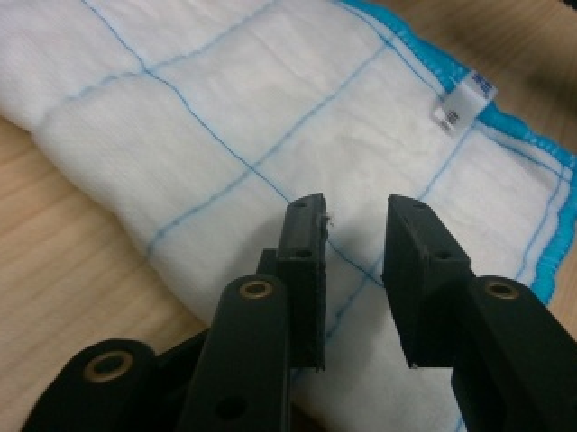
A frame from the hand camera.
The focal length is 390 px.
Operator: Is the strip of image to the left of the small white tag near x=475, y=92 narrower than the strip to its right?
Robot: No.
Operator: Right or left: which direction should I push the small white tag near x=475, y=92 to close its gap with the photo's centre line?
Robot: Left.
